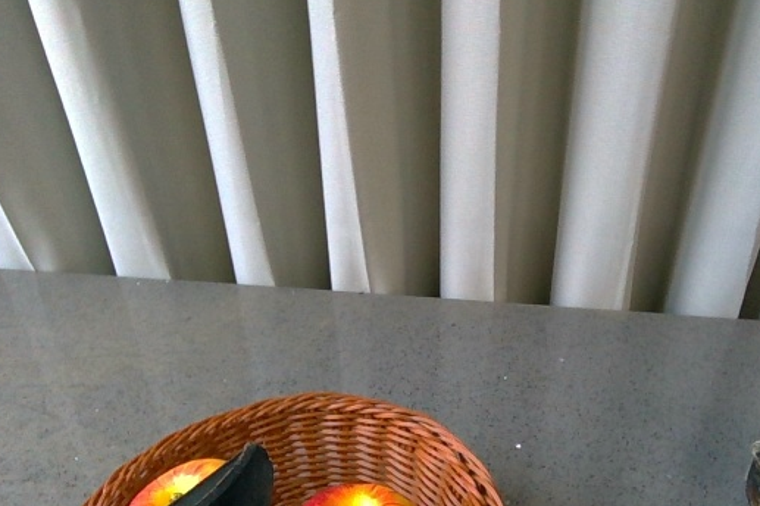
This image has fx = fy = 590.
Input: Tell the distance of the fingers tips to the wicker basket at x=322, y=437. Give it in inches.
Output: 13 in.
Input: Tell the distance of the fingers tips to the red apple at x=172, y=484. Give it in inches.
Output: 11 in.
